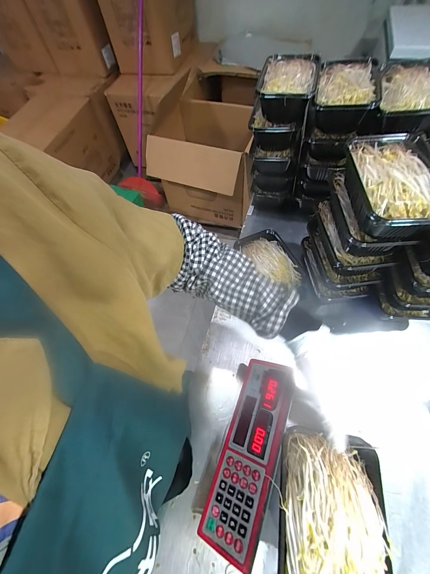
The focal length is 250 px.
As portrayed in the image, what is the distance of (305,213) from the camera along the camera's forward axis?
0.746m

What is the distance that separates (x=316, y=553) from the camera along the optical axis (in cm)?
27.1

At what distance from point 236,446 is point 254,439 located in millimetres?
38

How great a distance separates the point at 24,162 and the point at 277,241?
1.881 ft

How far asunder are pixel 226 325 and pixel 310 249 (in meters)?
0.287

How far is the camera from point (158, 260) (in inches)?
10.86

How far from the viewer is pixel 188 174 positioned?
1.243 metres

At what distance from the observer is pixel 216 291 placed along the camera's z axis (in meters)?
0.324

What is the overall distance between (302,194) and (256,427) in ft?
1.965

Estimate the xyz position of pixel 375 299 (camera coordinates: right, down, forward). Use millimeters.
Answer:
(375, 30, 579)

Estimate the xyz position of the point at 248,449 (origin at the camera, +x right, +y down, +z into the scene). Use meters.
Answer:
(0.058, 0.285, 0.436)

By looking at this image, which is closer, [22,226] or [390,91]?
[22,226]

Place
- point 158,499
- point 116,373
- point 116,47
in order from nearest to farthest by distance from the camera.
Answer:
point 116,373 < point 158,499 < point 116,47

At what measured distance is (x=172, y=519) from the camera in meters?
0.442

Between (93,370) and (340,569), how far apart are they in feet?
1.097

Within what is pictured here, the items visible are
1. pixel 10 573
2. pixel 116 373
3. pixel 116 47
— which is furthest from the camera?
pixel 116 47

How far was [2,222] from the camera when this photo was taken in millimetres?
138

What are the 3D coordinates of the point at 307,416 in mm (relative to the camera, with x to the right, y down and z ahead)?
(149, 208, 401)

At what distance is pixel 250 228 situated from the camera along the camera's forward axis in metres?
0.772

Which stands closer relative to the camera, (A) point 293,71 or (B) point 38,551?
(B) point 38,551

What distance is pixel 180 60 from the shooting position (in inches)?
64.26

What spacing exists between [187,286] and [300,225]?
1.744 ft

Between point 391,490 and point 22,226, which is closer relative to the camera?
point 22,226
